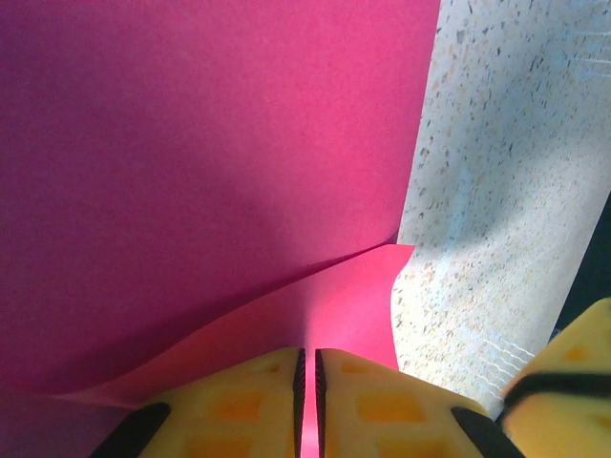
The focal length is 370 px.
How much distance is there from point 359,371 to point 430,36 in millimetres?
80

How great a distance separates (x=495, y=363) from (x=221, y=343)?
28.3 cm

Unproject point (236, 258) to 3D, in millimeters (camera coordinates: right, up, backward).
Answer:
(-13, -6, -70)

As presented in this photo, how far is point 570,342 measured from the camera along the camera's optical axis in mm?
92

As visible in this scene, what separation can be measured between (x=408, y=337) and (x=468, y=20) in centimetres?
10.9

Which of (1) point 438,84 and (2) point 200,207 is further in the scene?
(1) point 438,84

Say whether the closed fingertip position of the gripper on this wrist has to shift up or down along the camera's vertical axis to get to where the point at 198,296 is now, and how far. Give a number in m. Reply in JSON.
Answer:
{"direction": "up", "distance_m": 0.022}

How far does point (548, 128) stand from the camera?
7.16 inches

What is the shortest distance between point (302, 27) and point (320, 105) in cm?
1.4

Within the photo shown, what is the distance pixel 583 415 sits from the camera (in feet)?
0.251

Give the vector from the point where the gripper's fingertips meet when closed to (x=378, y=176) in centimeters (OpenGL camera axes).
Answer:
(1.7, 4.7, -0.1)

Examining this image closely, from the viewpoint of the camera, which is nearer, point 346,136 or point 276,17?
point 276,17

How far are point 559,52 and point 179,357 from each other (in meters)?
0.188

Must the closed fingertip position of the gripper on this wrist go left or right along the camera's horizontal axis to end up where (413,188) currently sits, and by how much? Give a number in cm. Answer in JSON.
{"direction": "right", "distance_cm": 3.0}

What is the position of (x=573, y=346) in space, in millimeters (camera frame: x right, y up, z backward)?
(66, -29, -91)

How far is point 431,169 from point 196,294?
0.263 feet

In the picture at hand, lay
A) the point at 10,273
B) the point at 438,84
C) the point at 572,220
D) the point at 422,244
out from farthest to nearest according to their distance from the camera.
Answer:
the point at 572,220
the point at 422,244
the point at 438,84
the point at 10,273

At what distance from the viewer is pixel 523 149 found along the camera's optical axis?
0.166 m

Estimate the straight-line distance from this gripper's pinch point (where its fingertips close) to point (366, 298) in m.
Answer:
0.027

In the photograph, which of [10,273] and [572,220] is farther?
[572,220]

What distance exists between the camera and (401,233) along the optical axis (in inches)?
4.45

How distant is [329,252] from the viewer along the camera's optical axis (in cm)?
9.0

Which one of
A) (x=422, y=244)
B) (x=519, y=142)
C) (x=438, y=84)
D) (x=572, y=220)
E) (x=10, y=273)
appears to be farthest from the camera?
(x=572, y=220)

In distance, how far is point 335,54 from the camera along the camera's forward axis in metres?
0.070

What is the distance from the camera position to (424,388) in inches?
2.69

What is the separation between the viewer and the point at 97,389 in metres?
0.059

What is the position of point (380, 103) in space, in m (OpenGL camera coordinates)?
(0.017, 0.029, -0.085)
